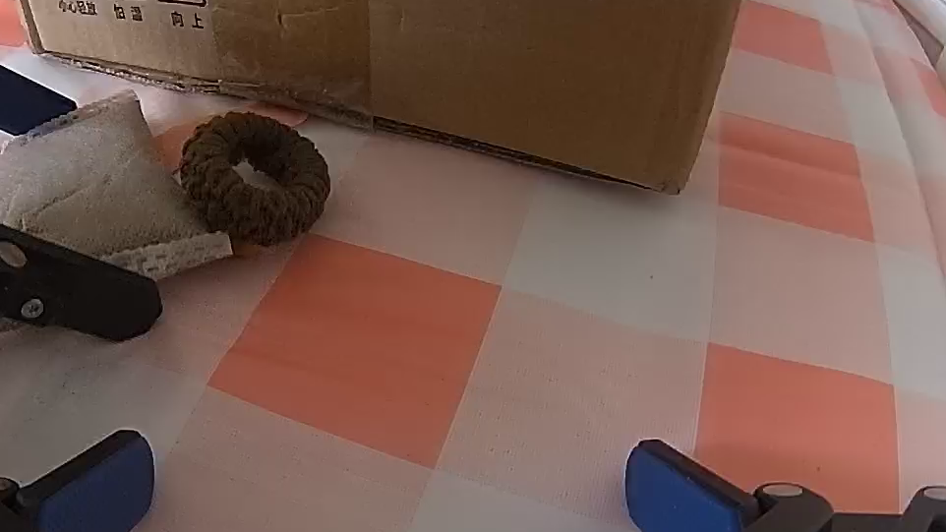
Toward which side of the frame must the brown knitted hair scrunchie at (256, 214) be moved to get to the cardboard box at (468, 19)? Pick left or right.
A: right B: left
A
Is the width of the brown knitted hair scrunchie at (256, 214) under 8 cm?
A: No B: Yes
B
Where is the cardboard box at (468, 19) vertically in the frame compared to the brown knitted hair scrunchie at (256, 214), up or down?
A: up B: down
A
